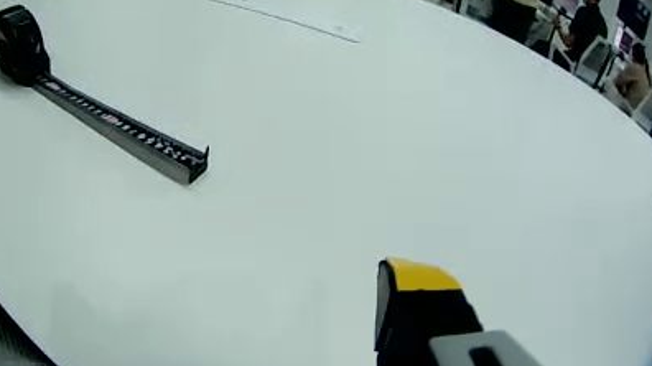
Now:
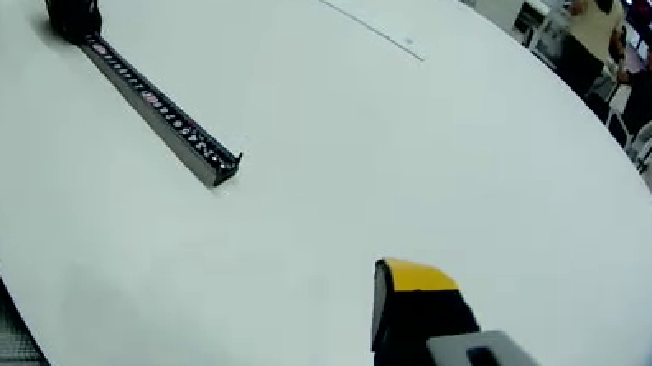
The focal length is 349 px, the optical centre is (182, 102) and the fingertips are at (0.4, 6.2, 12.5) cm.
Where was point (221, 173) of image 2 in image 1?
[193, 169]
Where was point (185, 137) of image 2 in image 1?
[151, 146]
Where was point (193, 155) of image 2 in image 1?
[163, 161]
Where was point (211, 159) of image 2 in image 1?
[181, 159]
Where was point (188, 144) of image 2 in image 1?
[156, 151]
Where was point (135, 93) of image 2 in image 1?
[95, 118]
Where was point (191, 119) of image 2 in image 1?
[154, 129]
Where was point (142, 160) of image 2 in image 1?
[115, 175]
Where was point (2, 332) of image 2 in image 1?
[16, 359]
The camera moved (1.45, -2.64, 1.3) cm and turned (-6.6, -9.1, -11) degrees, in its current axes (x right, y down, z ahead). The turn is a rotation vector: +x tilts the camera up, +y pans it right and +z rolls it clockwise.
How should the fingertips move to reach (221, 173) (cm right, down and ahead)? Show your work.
In image 1: (193, 169)
Lens distortion: small
With the camera's turn undone = (193, 169) rotated by (6.6, 9.1, 11) degrees = (239, 135)
Disparity in y = 135 - 173 = -38 px
Pixels from centre = 135 - 102 = 33 px
Depth = (focal length * move down - pixels from centre * move ahead) / disparity = (349 * (-2.64) - 33 * 1.3) / (-38) = (-921.36 - 42.9) / (-38) = -964.26 / (-38) = 25.4 cm
Right of the camera = (x - centre x) * depth / focal length = (221 - 182) * 25.4 / 349 = 2.8 cm
Down from the camera = (y - centre y) * depth / focal length = (173 - 102) * 25.4 / 349 = 5.2 cm
From the fingertips = (right, down, depth) - fingertips = (2.8, 5.2, 25.4) - (0.4, 6.2, 12.5) = (2.4, -1.0, 12.9) cm
Between the fingers? no
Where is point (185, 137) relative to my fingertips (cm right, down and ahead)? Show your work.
In image 1: (151, 146)
Lens distortion: small
With the camera's turn undone = (151, 146) rotated by (6.6, 9.1, 11) degrees = (202, 104)
Disparity in y = 104 - 137 = -33 px
Pixels from centre = 104 - 102 = 2 px
Depth = (focal length * move down - pixels from centre * move ahead) / disparity = (349 * (-2.64) - 2 * 1.3) / (-33) = (-921.36 - 2.6) / (-33) = -923.96 / (-33) = 28.0 cm
Right of the camera = (x - centre x) * depth / focal length = (185 - 182) * 28.0 / 349 = 0.2 cm
Down from the camera = (y - centre y) * depth / focal length = (137 - 102) * 28.0 / 349 = 2.8 cm
From the fingertips = (right, down, depth) - fingertips = (0.2, 2.8, 28.0) - (0.4, 6.2, 12.5) = (-0.2, -3.4, 15.5) cm
Between the fingers? no
